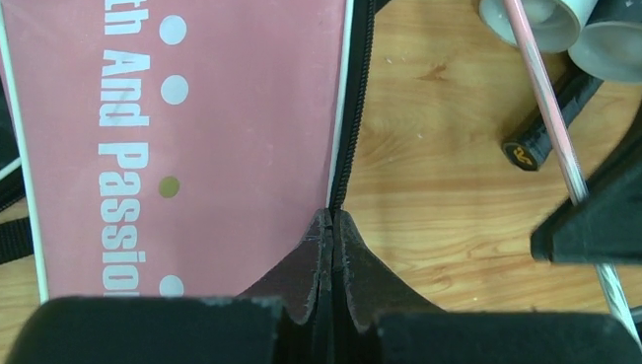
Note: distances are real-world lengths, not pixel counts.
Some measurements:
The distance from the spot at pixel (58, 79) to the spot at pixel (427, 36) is 21.5 cm.
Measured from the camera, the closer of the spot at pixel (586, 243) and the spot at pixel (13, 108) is the spot at pixel (586, 243).
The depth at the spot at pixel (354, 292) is 8.1 cm.
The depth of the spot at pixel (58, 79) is 18.6 cm.
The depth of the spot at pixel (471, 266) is 31.0 cm.
